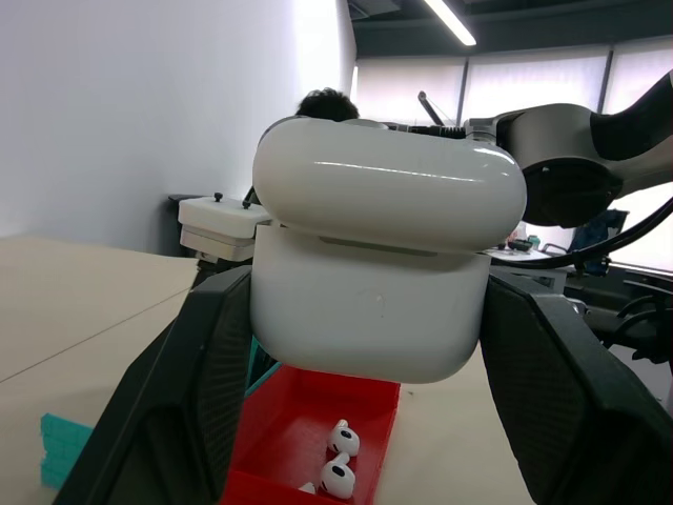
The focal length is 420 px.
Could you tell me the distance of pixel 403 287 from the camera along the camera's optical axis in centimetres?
8.5

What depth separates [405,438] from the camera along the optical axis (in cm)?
28.1

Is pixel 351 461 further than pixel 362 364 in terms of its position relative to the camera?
Yes

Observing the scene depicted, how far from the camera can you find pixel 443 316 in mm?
84

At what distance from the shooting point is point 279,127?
7.9 cm

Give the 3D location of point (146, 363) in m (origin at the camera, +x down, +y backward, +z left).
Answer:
(0.018, -0.066, 0.030)

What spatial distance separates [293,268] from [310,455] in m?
0.204

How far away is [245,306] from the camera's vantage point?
8.8cm

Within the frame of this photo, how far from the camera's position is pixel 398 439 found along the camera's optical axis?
280 mm

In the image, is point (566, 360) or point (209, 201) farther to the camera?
point (209, 201)

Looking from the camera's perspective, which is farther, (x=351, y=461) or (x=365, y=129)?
(x=351, y=461)

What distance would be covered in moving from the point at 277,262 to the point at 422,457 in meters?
0.228

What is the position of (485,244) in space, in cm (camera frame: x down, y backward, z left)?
(-0.2, -7.9, -2.9)

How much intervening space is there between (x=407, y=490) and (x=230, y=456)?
193mm

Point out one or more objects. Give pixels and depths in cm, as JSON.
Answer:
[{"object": "white case", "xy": [379, 285], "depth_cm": 8.5}]

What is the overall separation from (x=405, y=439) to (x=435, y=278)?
0.765 ft

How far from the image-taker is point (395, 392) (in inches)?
11.97

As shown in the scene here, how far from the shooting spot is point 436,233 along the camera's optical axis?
0.255ft
